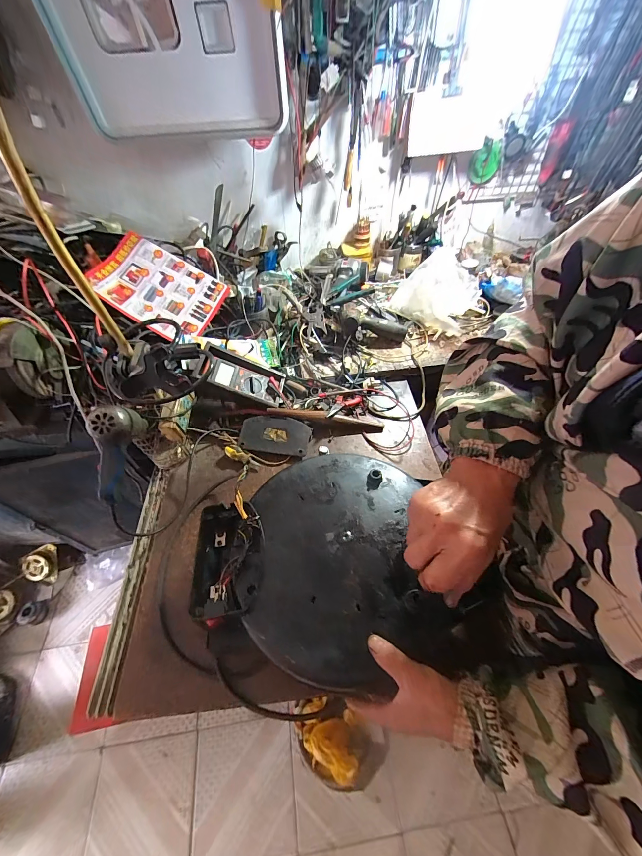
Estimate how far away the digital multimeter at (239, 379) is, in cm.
73.7
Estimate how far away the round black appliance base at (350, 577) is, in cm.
45.7
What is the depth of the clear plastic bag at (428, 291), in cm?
92.7
